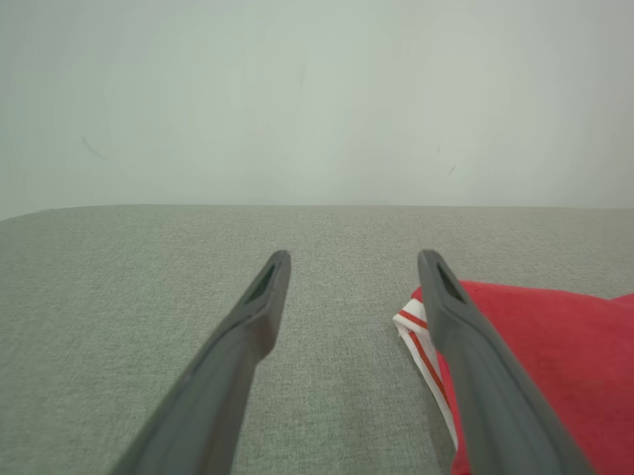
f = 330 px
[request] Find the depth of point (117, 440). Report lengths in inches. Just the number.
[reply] 5.9
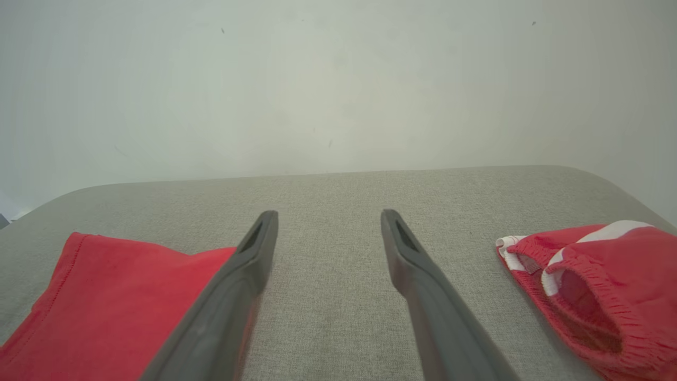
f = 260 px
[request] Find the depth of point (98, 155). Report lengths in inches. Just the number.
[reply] 27.1
